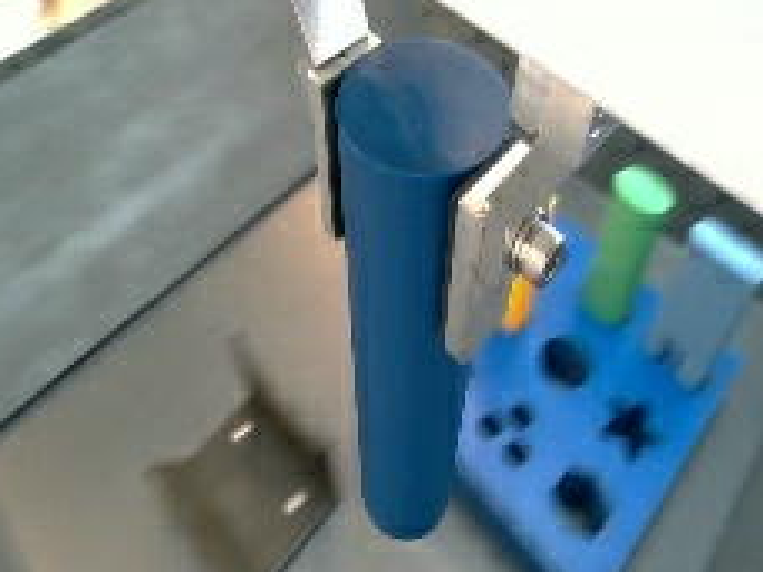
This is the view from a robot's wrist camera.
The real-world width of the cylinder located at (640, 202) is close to 4.0 cm.
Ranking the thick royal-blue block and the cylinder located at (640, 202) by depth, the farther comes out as the cylinder.
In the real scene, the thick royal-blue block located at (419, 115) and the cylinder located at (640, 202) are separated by 32.9 cm, point to point.
